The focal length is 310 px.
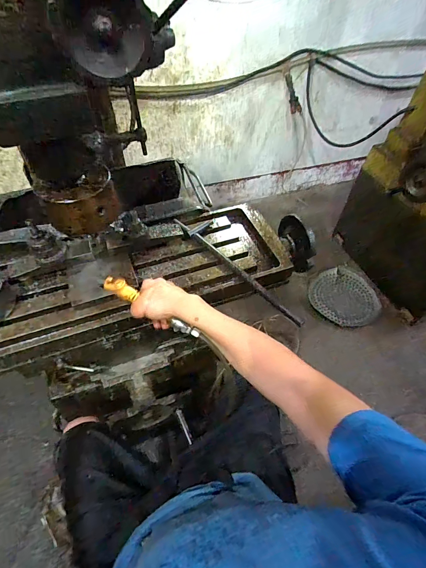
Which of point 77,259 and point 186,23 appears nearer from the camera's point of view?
point 77,259

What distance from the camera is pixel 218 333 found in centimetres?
45.2

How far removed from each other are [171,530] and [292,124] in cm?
194.2

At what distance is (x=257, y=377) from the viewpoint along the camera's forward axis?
16.54 inches

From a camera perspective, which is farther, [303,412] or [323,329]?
[323,329]

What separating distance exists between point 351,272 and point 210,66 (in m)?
1.343

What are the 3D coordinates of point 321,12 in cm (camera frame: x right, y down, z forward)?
(50.4, -126.3, 143.4)

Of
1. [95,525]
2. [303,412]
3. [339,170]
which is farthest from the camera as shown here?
[339,170]

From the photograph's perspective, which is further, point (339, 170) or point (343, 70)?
point (339, 170)

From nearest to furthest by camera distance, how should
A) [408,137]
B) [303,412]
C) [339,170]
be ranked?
[303,412] < [408,137] < [339,170]

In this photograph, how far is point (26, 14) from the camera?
1.036 feet

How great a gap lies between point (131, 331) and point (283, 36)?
1618mm

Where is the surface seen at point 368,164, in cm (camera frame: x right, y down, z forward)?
(81.1, -62.3, 160.9)

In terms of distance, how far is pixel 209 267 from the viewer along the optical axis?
0.672 metres

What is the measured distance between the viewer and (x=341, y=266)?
1.892 m

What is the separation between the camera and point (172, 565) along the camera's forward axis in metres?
0.313

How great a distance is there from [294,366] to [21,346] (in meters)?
0.473

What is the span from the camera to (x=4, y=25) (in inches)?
12.53

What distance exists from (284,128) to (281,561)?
1.993 m

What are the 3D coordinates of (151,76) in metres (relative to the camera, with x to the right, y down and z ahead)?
(-0.289, -0.974, 1.443)

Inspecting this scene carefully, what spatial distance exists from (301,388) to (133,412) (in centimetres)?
39.0

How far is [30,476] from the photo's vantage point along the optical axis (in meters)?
1.177

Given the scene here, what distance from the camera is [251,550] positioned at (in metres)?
0.267
